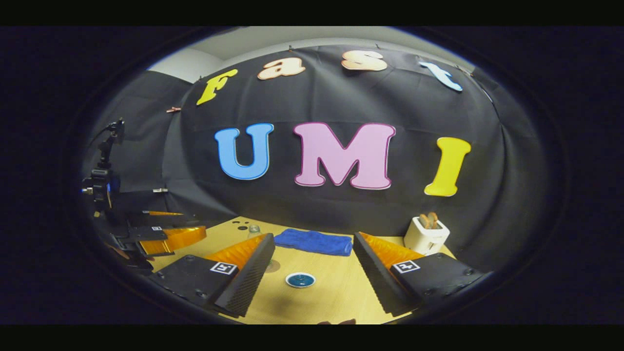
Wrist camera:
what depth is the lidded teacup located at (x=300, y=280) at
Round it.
38cm
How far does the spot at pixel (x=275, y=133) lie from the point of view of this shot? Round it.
55cm
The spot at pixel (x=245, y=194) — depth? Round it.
67cm
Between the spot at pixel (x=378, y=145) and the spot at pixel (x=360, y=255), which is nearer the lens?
the spot at pixel (x=360, y=255)
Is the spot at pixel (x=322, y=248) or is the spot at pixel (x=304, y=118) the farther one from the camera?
the spot at pixel (x=322, y=248)
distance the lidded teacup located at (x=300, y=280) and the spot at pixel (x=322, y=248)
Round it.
23cm
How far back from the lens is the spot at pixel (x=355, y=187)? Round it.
55cm
